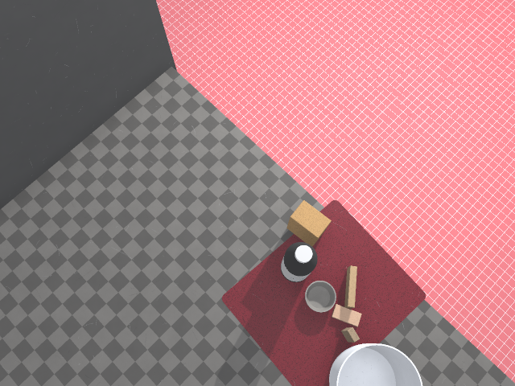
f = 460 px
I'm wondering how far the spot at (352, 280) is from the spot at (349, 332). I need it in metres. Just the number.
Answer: 0.108
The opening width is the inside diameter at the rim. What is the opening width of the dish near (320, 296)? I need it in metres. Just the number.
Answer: 0.059
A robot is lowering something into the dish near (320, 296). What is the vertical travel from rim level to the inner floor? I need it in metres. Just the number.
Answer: 0.024
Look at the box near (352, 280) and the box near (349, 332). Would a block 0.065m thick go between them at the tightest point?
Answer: Nope
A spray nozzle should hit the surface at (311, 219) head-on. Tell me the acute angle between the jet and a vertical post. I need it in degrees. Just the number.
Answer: 0
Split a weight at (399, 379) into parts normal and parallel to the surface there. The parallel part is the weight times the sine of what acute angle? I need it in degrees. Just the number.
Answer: 83
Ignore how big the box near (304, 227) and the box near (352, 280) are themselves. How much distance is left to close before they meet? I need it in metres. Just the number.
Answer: 0.085
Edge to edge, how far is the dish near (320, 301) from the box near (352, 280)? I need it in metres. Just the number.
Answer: 0.023
